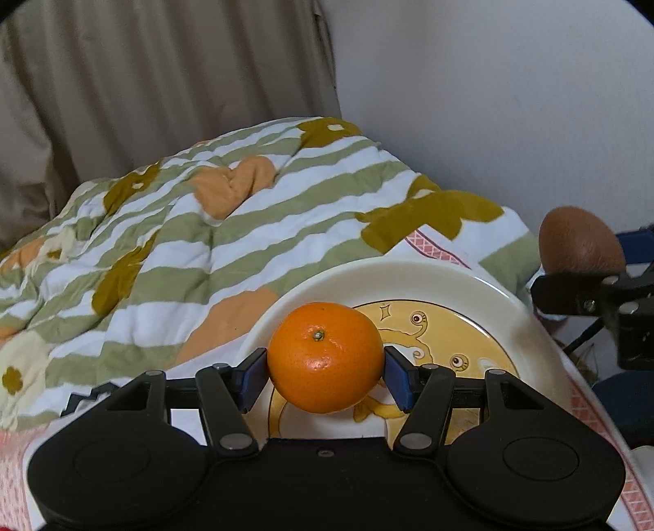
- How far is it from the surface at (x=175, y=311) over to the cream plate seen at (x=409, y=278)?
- 38.9 centimeters
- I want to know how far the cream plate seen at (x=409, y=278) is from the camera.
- 21.1 centimeters
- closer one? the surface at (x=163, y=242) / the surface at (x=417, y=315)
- the surface at (x=417, y=315)
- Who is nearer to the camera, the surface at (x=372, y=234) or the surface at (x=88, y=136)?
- the surface at (x=372, y=234)
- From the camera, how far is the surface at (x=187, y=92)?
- 89.6 centimeters
